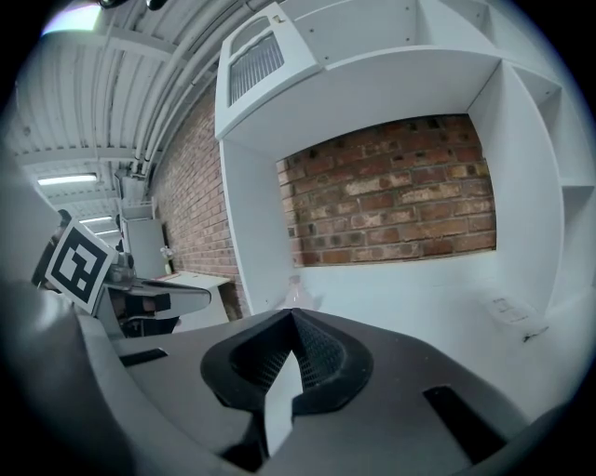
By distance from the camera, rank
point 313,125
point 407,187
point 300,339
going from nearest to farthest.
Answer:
point 300,339, point 313,125, point 407,187

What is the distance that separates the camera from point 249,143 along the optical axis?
360 mm

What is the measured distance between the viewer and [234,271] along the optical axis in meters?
0.849

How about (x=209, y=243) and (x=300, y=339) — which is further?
(x=209, y=243)

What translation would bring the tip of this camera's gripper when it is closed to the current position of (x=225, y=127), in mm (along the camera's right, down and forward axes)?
(-165, -323, 164)

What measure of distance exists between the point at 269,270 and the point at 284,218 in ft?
0.670

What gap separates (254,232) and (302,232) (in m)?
0.241

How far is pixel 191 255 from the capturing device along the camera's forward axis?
1166 millimetres

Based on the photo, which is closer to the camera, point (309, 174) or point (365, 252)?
point (365, 252)

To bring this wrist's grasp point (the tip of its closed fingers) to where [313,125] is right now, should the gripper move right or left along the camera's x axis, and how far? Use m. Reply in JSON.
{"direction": "right", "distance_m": 0.054}

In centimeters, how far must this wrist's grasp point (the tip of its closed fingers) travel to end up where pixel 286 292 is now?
39.1

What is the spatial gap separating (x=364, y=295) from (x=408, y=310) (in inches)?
5.63

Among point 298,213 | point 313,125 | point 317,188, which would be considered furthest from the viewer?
point 298,213

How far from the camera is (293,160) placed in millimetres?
540

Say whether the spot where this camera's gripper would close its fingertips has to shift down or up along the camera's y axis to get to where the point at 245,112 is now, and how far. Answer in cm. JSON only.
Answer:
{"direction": "up", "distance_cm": 33.2}

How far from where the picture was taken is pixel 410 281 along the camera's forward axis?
33.4cm

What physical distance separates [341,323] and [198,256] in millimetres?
1338

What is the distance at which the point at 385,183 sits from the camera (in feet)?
1.311

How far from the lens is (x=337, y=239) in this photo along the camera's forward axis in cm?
50.9

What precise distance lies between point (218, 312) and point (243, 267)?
2.209ft

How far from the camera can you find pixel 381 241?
0.433m

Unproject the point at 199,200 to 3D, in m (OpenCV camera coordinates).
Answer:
(-0.747, -0.290, 0.945)

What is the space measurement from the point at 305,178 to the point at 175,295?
53.6 cm

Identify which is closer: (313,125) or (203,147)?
(313,125)

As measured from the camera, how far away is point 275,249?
451 mm

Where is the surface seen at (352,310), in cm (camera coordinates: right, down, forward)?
(18.3, 24.0, 41.0)

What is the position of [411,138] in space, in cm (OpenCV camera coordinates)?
(37.6, -32.8, 32.5)
